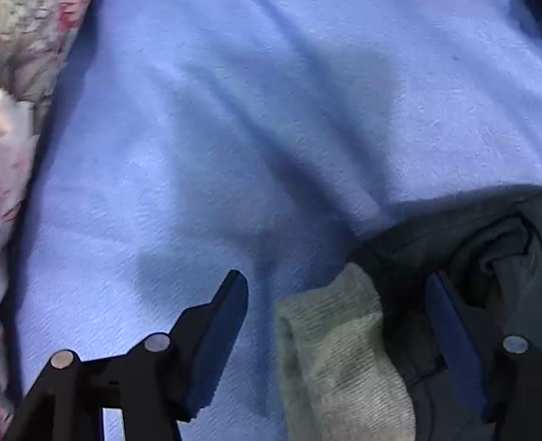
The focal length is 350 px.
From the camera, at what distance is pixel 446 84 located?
13.0 cm

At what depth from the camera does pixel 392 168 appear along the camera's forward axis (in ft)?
0.437

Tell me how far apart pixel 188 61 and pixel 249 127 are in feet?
0.148

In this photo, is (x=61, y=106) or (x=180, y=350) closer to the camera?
(x=180, y=350)

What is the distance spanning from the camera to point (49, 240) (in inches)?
5.69

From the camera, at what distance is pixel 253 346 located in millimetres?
138

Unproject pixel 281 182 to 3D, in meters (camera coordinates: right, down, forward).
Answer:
(0.004, -0.015, 0.139)

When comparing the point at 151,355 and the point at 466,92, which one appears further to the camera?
the point at 466,92

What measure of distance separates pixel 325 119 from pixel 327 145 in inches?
0.44

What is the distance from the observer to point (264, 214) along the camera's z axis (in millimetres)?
138

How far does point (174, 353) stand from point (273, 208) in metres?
0.073

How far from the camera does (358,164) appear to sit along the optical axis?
134 millimetres

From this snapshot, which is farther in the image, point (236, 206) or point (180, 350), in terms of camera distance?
point (236, 206)

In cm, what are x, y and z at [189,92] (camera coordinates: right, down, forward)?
(-3.8, -5.6, 14.5)

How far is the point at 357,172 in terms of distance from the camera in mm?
135

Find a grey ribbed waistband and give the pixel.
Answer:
(340, 370)

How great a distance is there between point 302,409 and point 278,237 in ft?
0.226

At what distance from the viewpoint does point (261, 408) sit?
134 millimetres

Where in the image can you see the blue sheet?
(251, 82)
